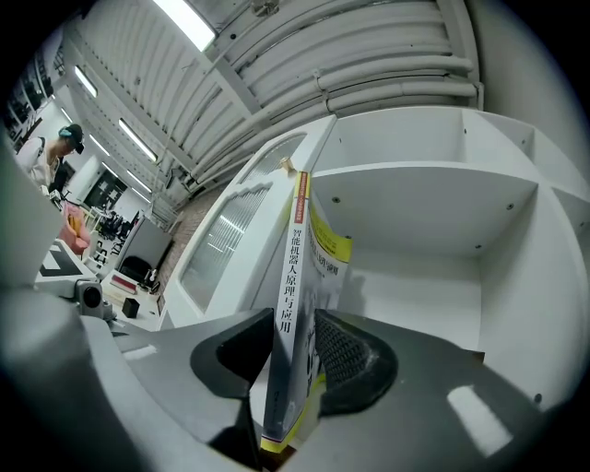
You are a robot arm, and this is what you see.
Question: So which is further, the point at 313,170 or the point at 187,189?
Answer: The point at 187,189

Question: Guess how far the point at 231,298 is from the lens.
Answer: 0.150 m

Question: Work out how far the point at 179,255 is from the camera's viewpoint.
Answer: 1.327 m

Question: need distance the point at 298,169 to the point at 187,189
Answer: 3.512 m

